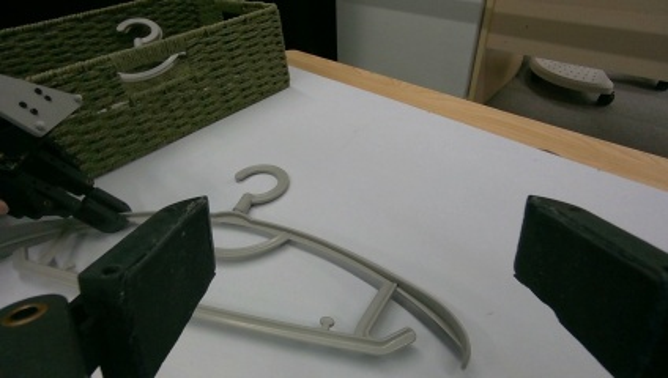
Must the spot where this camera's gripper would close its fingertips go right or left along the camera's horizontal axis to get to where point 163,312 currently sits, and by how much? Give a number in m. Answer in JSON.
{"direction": "left", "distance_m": 0.044}

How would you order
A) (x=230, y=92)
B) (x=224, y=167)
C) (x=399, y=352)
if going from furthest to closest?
1. (x=230, y=92)
2. (x=224, y=167)
3. (x=399, y=352)

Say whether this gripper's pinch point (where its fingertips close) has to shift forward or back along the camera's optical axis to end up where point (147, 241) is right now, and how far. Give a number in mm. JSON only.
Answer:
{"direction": "back", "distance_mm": 43}

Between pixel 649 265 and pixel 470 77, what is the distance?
61.19 inches

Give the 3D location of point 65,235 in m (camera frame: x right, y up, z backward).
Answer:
(-0.263, -0.046, -0.334)

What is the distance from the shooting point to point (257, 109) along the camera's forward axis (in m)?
0.50

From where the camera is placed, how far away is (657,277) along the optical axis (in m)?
0.06

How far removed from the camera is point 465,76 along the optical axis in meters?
1.45

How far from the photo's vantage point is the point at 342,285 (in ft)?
0.88

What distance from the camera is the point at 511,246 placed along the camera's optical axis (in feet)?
0.94

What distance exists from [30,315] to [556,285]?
4.26 inches

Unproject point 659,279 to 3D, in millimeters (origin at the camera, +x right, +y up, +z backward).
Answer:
(57, -16, -60)

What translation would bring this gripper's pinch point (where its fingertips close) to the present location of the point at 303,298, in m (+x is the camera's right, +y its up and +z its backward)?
(-0.032, -0.078, -0.152)

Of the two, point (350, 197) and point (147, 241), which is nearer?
point (147, 241)

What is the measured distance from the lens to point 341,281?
0.27 m

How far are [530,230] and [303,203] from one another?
266mm

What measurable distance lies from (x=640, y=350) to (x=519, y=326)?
0.640 feet

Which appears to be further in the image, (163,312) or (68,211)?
(68,211)

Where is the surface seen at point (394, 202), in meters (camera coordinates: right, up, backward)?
(0.060, -0.013, -0.335)

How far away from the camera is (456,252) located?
11.23 inches

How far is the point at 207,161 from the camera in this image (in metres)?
0.41

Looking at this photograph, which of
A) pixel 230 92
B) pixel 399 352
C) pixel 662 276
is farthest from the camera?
pixel 230 92

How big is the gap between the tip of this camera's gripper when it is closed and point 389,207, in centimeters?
22.3

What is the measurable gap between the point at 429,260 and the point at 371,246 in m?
0.05

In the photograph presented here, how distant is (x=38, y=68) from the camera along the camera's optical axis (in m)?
0.51

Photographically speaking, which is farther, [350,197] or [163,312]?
[350,197]

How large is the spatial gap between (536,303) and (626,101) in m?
1.82
